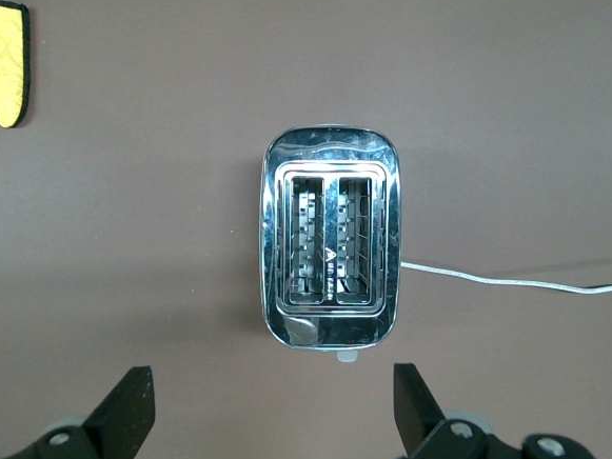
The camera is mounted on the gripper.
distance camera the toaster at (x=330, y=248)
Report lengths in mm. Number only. 448
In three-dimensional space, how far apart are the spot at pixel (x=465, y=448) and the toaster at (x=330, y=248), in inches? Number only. 13.8
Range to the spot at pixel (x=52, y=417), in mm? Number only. 640
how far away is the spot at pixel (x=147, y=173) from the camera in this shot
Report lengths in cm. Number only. 61.9
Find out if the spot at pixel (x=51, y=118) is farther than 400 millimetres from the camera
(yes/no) Yes.
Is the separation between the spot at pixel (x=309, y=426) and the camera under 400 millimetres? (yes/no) No.
